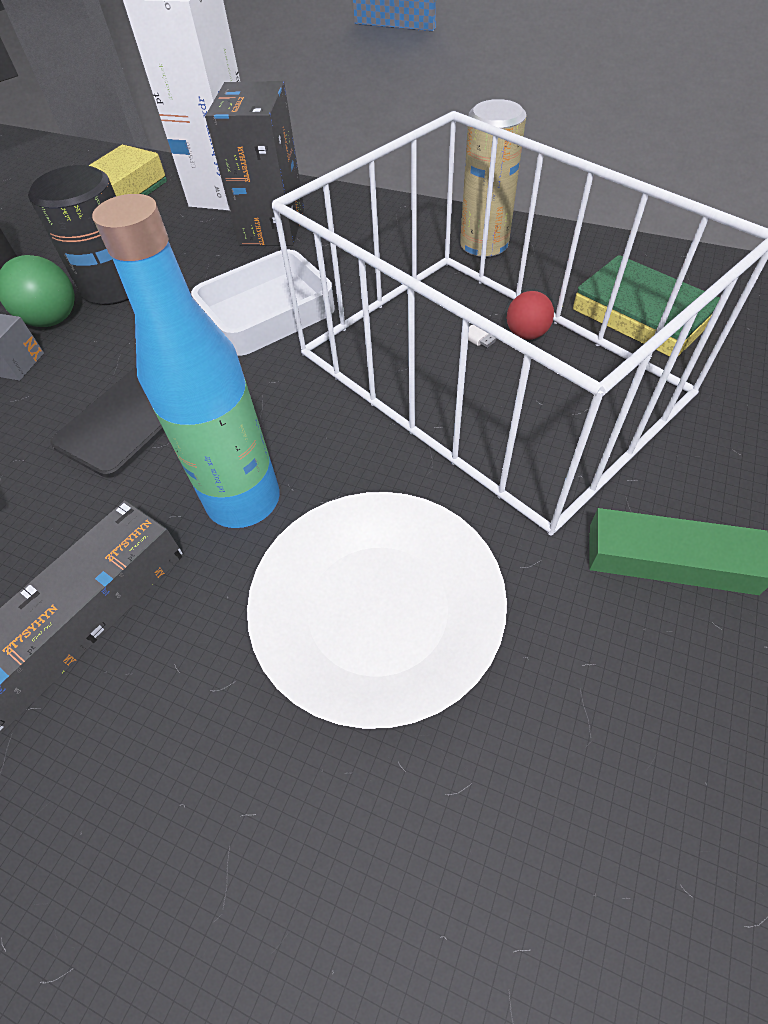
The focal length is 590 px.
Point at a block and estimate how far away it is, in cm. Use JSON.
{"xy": [679, 551], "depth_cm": 39.8}
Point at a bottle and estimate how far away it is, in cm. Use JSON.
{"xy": [189, 369], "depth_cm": 33.2}
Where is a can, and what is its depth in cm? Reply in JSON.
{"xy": [479, 177], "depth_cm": 57.2}
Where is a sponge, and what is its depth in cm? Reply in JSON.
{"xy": [640, 302], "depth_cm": 54.6}
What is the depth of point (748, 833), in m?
0.32
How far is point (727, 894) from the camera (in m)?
0.31
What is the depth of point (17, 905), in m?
0.32
